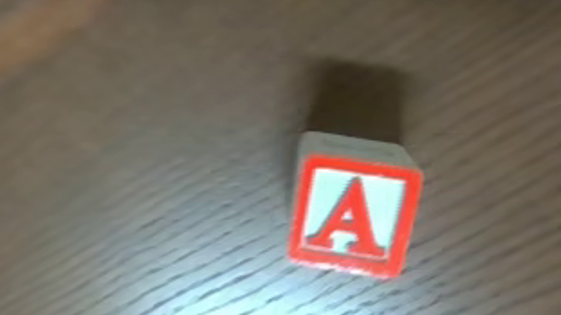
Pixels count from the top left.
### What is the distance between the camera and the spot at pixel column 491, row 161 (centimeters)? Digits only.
17.8

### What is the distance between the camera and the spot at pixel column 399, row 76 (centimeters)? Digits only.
17.2

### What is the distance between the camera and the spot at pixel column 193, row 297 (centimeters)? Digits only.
19.0

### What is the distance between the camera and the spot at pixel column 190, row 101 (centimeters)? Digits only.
17.5

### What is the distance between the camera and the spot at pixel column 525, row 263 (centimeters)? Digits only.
18.5

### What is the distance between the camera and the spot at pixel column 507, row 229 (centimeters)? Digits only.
18.2

